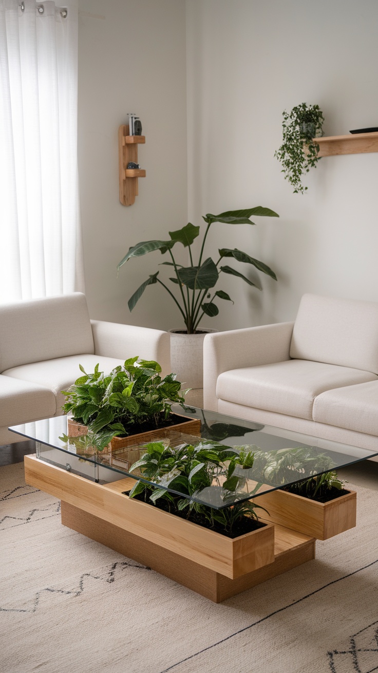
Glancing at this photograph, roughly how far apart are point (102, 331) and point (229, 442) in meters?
2.03

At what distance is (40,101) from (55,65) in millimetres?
245

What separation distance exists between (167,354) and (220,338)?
352mm

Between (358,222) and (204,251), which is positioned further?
(204,251)

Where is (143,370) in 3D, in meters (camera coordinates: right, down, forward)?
(-0.18, 0.13, 2.59)

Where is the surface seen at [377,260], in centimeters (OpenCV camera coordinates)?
(118, -47, 416)

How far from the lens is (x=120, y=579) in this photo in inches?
89.9

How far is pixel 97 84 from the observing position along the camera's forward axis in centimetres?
473

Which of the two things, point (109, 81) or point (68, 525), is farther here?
point (109, 81)

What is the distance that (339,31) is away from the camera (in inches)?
164

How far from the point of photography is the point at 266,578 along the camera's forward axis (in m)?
2.26

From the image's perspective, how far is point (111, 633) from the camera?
1.98 meters

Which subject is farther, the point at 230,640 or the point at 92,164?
the point at 92,164

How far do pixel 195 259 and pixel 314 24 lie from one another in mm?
1944

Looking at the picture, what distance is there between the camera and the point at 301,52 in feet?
14.5

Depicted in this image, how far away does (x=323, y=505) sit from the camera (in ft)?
7.02

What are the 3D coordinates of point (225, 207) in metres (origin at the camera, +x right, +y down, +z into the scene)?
(0.28, -1.00, 5.13)

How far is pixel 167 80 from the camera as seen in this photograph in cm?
514

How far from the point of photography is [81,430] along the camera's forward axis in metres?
2.50

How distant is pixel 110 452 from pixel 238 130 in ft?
10.8

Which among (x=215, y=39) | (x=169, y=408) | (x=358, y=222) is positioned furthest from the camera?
(x=215, y=39)

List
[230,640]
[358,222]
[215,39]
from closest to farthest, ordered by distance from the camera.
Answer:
[230,640], [358,222], [215,39]

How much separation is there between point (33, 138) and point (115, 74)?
36.9 inches
